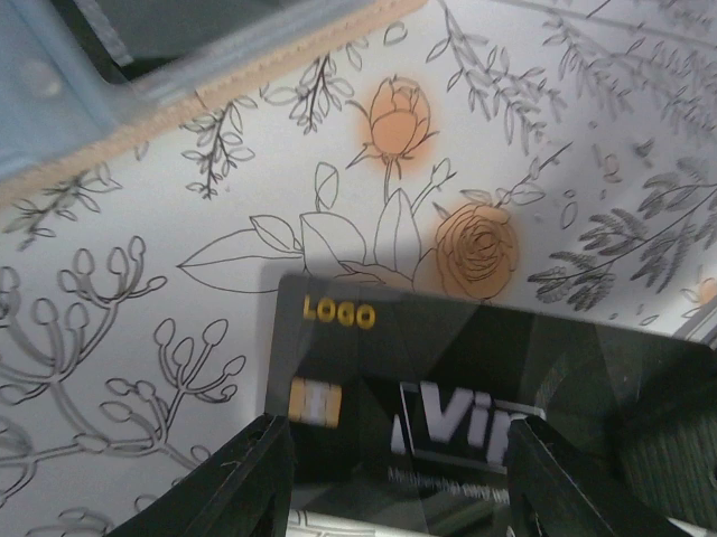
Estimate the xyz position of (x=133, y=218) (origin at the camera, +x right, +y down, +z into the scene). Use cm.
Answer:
(-4.3, -1.0, 9.7)

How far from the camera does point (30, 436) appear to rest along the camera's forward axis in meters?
0.09

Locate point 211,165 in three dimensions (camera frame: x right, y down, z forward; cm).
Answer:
(-3.0, -2.1, 10.1)

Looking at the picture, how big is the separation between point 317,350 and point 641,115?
12.7 cm

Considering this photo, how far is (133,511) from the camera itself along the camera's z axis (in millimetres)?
100

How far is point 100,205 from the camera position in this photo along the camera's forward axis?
0.10 m

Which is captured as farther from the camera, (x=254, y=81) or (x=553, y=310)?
(x=553, y=310)

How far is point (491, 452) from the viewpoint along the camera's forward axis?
0.310 feet

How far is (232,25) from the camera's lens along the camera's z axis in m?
0.09

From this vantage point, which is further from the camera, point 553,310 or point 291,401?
point 553,310

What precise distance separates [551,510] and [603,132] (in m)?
0.11

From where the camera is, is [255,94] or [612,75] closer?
[255,94]

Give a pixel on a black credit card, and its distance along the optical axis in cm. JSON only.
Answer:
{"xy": [476, 380], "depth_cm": 9.6}

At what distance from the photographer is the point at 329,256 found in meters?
0.11

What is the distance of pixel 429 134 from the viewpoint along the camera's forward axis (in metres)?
0.12

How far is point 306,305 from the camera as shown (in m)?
0.10

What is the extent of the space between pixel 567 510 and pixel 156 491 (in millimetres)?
80

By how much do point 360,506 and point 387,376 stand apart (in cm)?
2.7
